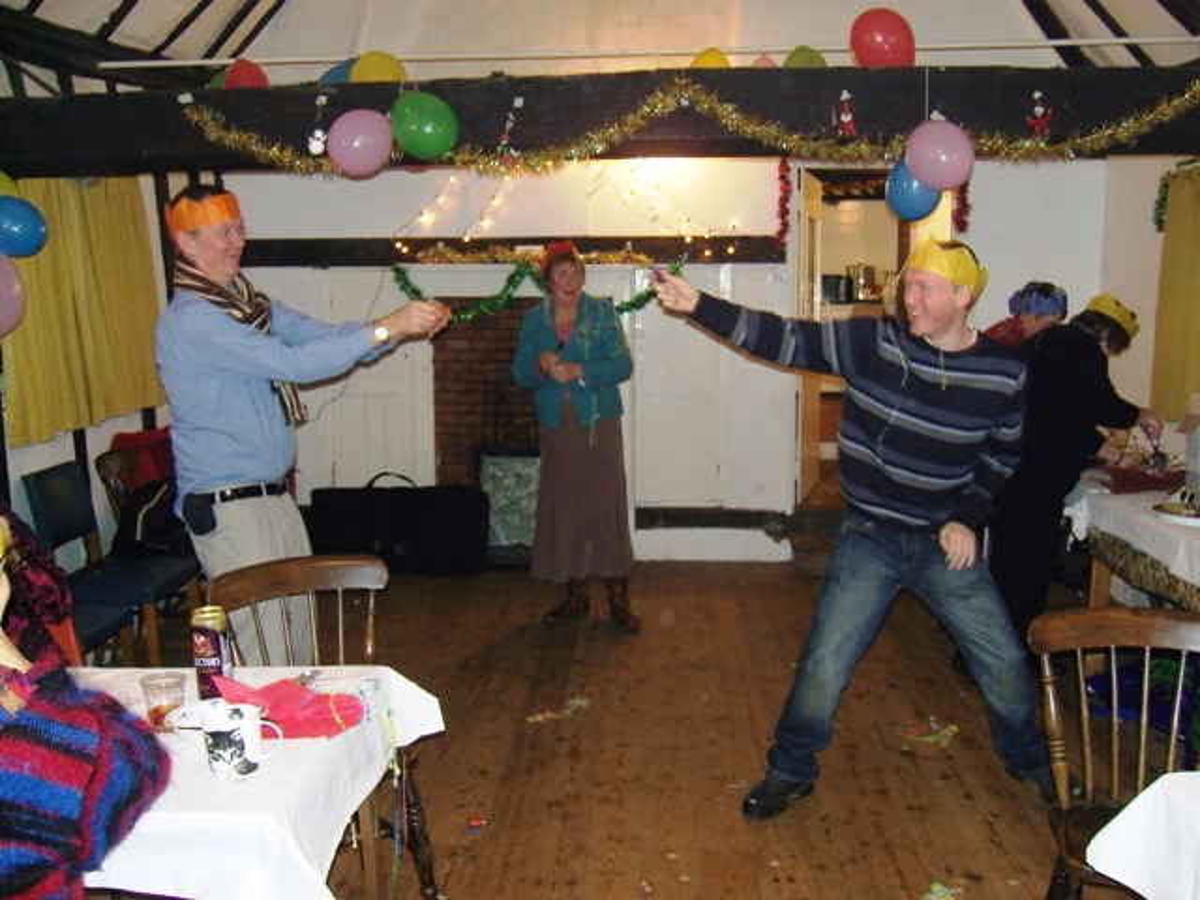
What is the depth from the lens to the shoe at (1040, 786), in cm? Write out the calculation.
Edges: (1006, 768), (1082, 799)
Physical size parallel to the image plane ≈ 24.4 cm
Apparent size = √((1082 − 1006)² + (799 − 768)²) = 82 px
Focal length ≈ 1180 px
Depth = focal length × physical size / apparent size = 1180 × 24.4 / 82 = 351.1 cm
